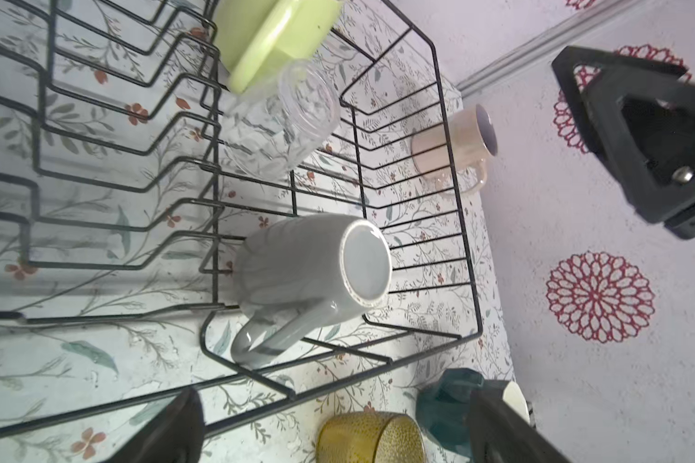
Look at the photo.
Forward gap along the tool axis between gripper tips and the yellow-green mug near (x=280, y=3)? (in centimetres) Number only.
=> 19.7
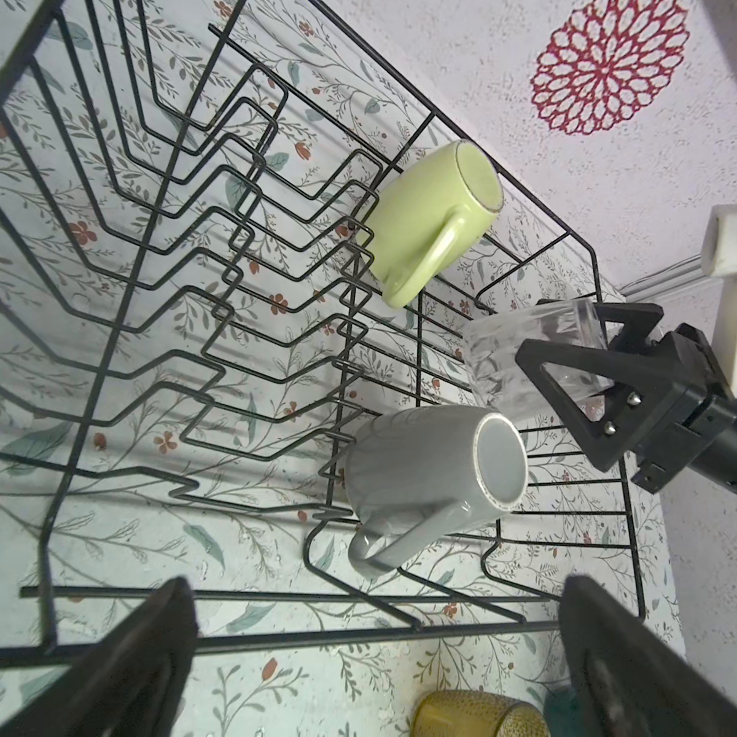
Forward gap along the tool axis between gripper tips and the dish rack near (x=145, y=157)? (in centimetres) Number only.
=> 24.1
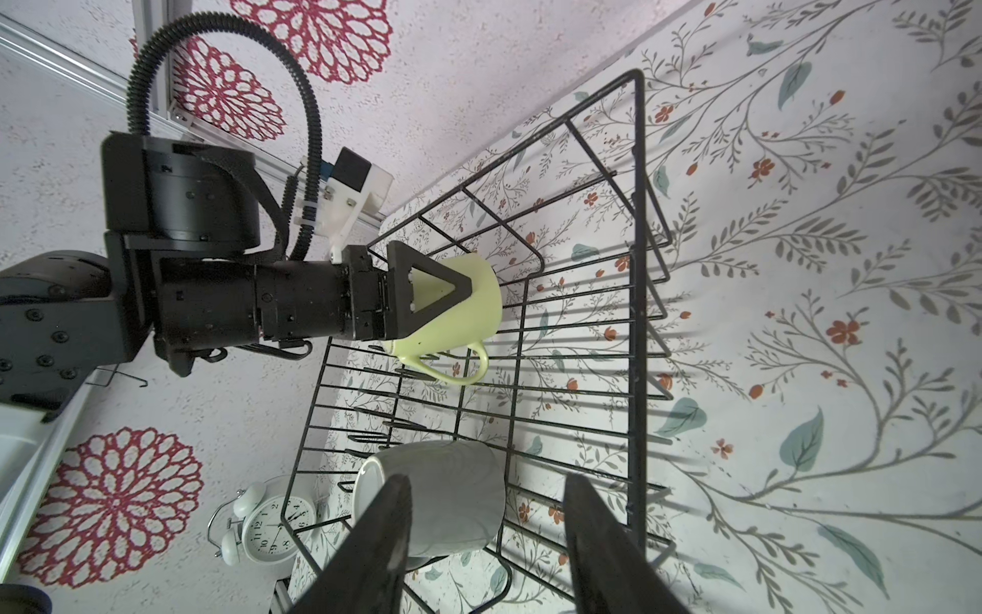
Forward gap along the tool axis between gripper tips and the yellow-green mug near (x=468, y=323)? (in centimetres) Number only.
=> 18.5
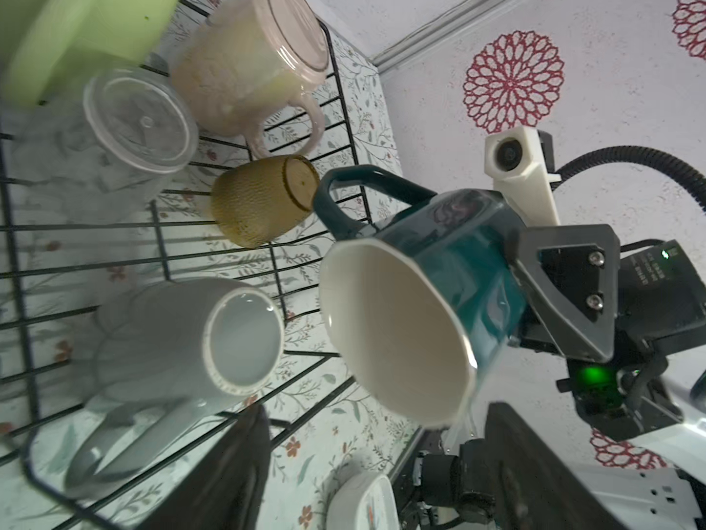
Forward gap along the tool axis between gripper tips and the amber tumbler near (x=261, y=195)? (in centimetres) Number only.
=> 20.5
